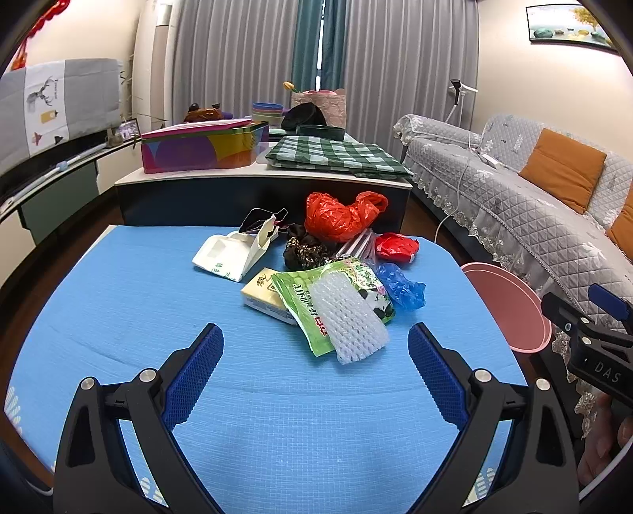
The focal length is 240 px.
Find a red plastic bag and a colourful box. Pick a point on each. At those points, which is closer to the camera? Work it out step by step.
Red plastic bag: pixel (330, 220), depth ~ 32.8 cm
Colourful box: pixel (201, 147), depth ~ 37.4 cm
Comparison: 32.8 < 37.4
Closer: red plastic bag
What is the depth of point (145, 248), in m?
0.350
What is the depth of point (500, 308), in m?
0.457
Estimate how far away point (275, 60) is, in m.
1.565
